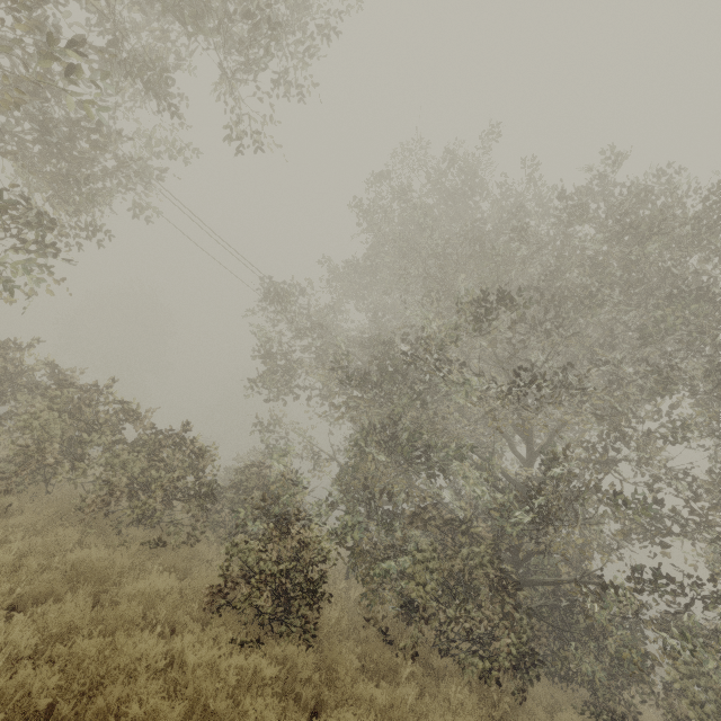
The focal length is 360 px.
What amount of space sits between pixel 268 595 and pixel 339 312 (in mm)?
13481

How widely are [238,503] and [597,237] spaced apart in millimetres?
12443

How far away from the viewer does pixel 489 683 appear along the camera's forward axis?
6.85 meters

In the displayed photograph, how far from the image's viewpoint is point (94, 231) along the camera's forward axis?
867 centimetres

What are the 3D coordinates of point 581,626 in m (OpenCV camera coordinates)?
(5.52, 6.65, 8.99)

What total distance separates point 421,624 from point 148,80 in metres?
12.2

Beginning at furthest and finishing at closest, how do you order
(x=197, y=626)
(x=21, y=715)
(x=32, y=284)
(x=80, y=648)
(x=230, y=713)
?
(x=32, y=284)
(x=197, y=626)
(x=230, y=713)
(x=80, y=648)
(x=21, y=715)

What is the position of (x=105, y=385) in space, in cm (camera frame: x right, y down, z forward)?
(-681, 68, 962)

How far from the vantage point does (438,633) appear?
904cm

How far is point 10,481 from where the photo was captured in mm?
7457

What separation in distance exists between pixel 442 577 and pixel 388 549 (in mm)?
1481

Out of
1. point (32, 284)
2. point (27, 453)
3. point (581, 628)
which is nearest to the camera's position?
point (32, 284)

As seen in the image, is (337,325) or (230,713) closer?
(230,713)

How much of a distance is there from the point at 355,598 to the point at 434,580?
404 centimetres

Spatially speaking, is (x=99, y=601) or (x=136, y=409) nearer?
(x=99, y=601)

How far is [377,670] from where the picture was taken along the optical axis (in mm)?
6660

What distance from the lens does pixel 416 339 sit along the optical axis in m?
9.11

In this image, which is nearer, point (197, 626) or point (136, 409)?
point (197, 626)

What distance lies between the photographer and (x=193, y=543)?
9.16m

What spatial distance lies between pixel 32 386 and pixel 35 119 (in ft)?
21.4
